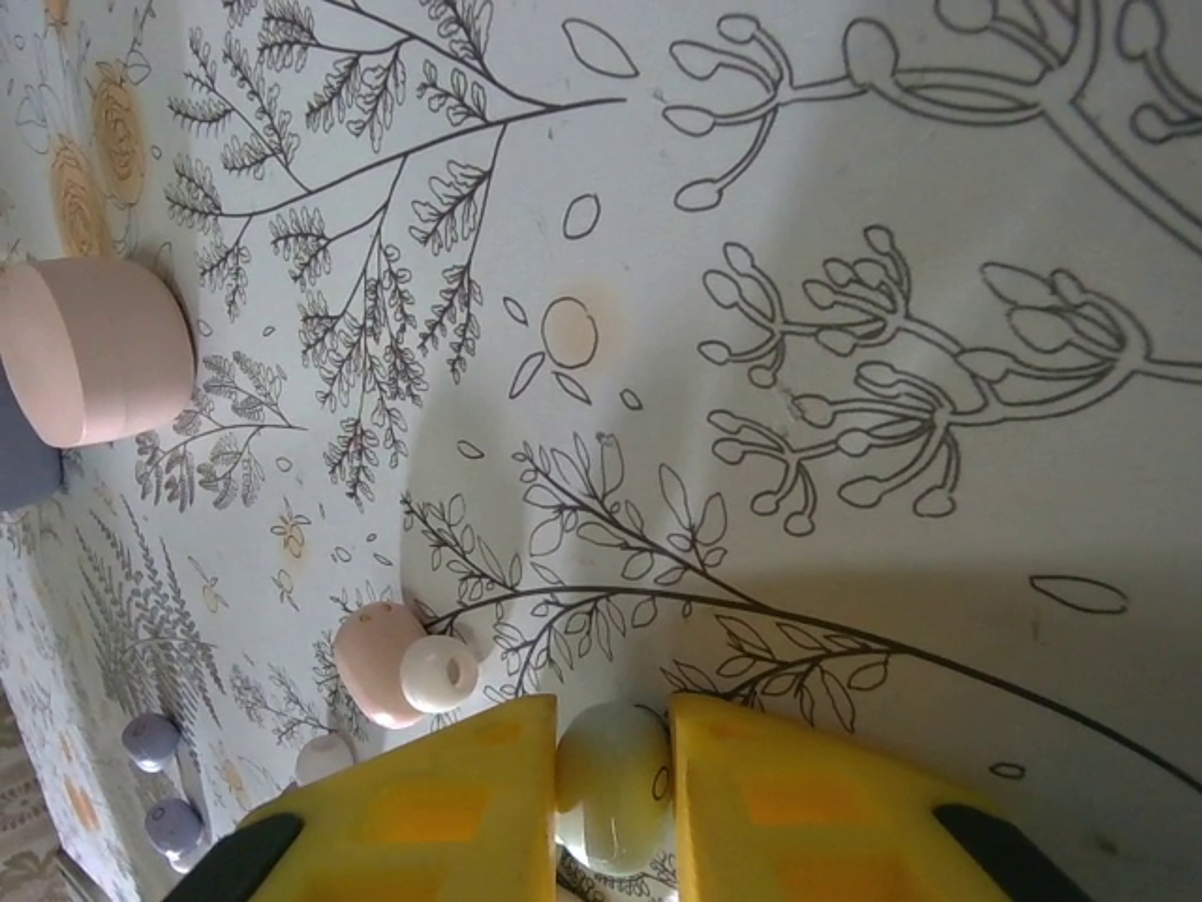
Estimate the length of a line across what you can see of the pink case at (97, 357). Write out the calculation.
True span ≈ 3.8 cm
Opposite edges: (87, 259), (107, 440)
Span in the image = √((107 - 87)² + (440 - 259)²) = 182 px
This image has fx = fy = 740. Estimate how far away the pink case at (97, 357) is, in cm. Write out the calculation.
Depth = focal length × true span / span in the image = 740 × 3.8 / 182 = 15.5 cm
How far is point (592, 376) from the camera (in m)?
0.089
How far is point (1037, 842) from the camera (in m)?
0.068
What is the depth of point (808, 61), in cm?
6.4
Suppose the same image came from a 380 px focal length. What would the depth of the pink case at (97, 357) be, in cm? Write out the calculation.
Depth = focal length × true span / span in the image = 380 × 3.8 / 182 = 7.9 cm
